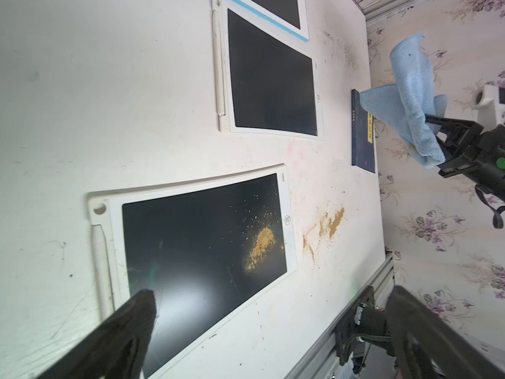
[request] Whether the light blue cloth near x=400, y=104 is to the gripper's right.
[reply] yes
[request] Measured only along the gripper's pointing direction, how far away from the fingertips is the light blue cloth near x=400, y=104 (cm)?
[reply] It's 33.8cm.
